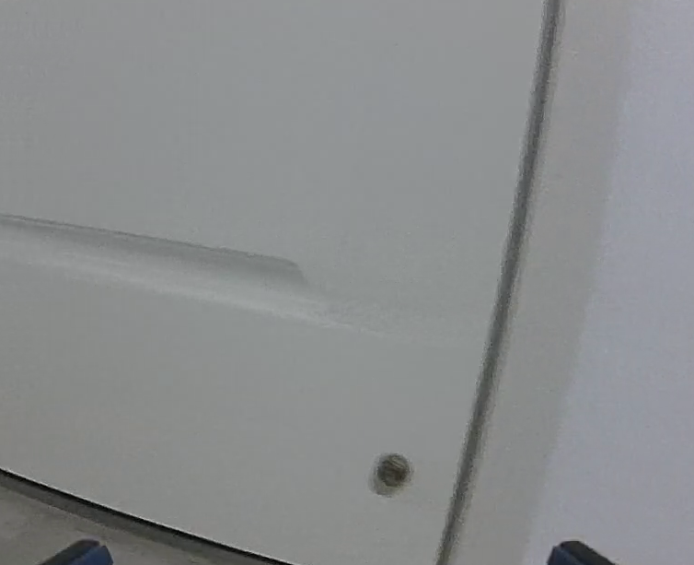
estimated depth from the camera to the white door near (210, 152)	65.6 centimetres
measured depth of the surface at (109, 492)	68.6 centimetres
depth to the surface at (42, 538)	59.8 centimetres
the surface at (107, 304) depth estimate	67.9 centimetres
